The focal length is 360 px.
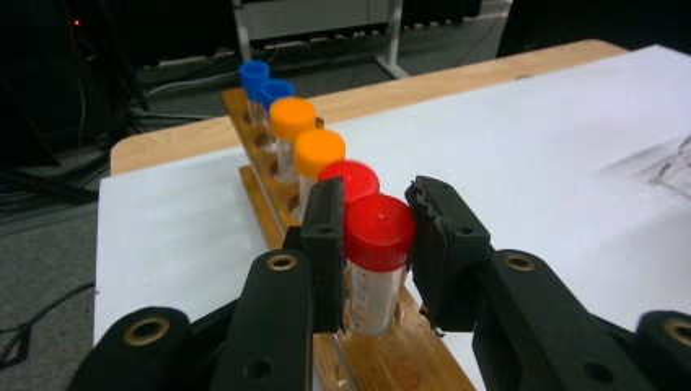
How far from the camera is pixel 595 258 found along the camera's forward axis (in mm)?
260

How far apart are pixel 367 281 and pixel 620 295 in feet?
0.764

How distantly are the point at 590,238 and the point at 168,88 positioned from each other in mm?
1871

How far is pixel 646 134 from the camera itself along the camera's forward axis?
38.2 centimetres

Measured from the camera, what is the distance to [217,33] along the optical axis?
1898 mm

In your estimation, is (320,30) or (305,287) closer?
(305,287)

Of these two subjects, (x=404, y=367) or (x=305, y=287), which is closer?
(x=305, y=287)

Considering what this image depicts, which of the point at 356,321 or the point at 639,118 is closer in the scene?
the point at 356,321

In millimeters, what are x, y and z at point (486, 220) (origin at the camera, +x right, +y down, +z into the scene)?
(114, 20, 285)

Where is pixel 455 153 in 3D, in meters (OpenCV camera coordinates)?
(0.108, -0.041, 0.349)

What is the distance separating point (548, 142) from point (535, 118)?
4.9 cm

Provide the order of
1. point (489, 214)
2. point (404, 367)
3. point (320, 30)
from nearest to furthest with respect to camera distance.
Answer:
point (404, 367) → point (489, 214) → point (320, 30)

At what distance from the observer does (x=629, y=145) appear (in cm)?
36.5

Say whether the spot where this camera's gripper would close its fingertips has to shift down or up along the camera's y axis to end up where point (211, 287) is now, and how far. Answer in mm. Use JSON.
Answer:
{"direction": "down", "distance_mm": 53}

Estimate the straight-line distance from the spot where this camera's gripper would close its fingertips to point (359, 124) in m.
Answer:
0.284

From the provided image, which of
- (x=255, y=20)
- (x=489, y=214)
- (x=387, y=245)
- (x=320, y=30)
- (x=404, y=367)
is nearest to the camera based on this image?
(x=387, y=245)

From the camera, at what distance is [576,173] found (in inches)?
13.04

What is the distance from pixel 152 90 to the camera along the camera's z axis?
1693mm

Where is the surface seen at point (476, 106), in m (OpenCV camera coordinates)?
(0.155, -0.106, 0.418)

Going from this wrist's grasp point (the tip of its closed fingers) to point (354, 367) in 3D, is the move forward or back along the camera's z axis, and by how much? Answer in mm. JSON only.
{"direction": "forward", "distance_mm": 60}

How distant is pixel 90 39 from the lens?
1.280m

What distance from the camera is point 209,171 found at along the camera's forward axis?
322 mm

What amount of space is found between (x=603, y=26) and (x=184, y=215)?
1483mm

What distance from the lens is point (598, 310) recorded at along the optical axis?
0.229 metres

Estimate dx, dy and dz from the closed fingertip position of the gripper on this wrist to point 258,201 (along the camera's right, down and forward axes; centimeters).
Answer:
(-7.5, -0.4, 15.2)

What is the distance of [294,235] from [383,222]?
2.3 centimetres

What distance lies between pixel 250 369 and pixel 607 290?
0.273m
